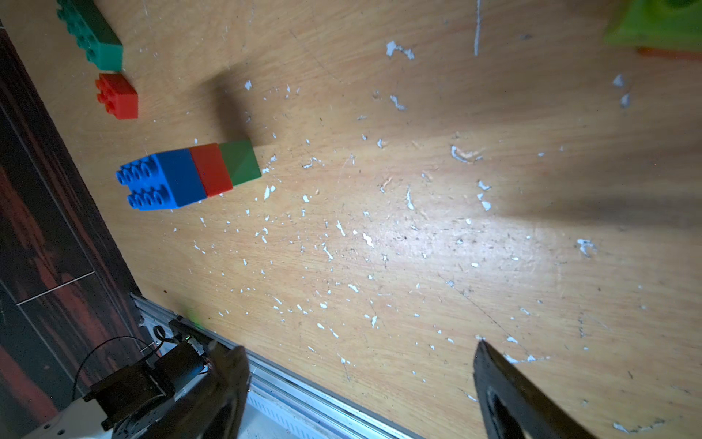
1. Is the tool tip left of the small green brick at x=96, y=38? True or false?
False.
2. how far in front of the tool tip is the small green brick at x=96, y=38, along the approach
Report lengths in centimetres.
Around 22.5 cm to go.
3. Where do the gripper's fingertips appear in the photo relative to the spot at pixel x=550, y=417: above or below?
In the photo, the gripper's fingertips are above the spot at pixel x=550, y=417.
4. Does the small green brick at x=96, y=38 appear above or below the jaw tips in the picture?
The small green brick at x=96, y=38 appears above the jaw tips in the picture.
